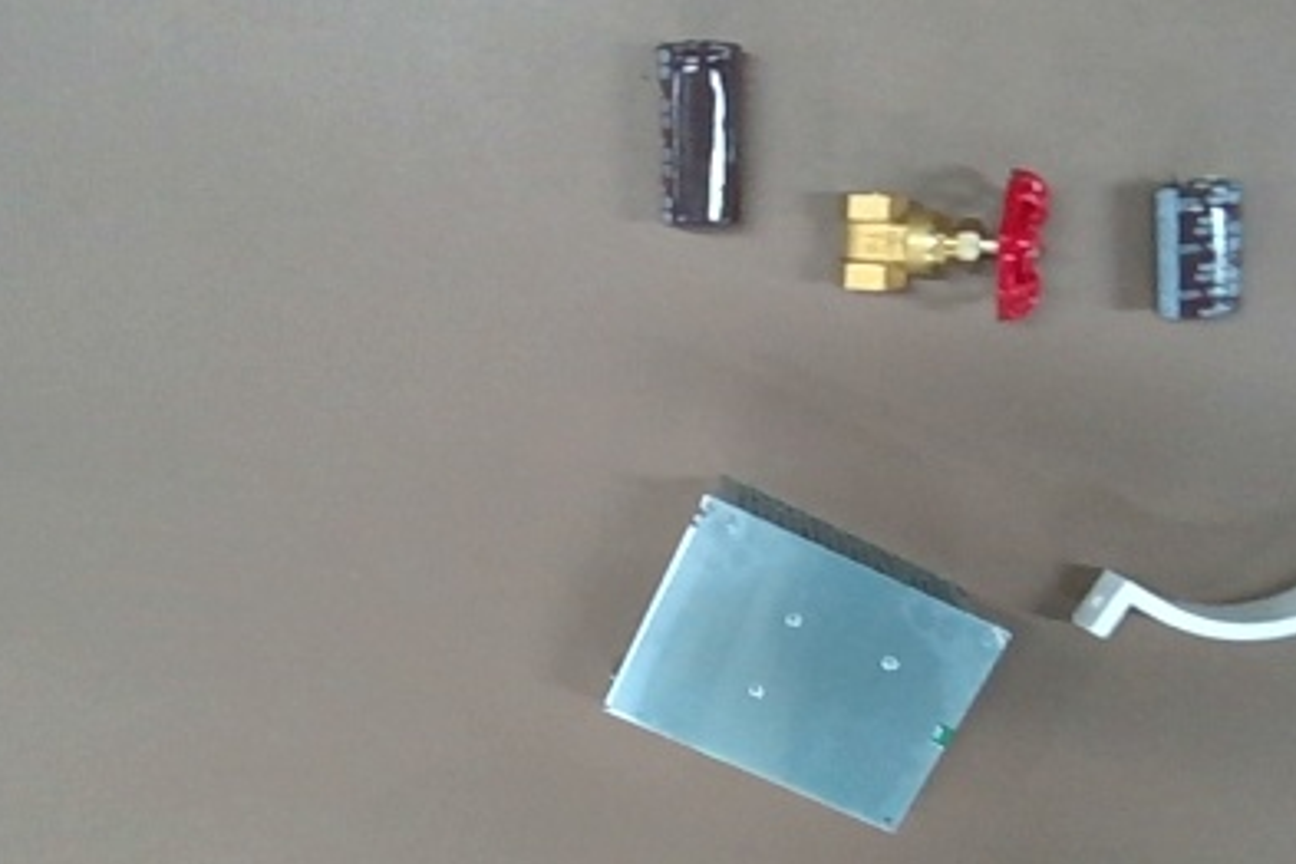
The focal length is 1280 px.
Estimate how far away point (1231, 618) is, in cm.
51.2
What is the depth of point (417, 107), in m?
0.47
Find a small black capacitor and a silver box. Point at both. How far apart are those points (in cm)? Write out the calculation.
Small black capacitor: pixel (697, 70), depth ≈ 44.0 cm
Silver box: pixel (806, 657), depth ≈ 49.6 cm
Offset across the image ≈ 21.0 cm
Depth offset = 49.6 − 44.0 = 5.6 cm
Distance = √(offset across the image² + depth offset²) = √(21.0² + 5.6²) = 21.7 cm
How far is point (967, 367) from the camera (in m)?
0.50
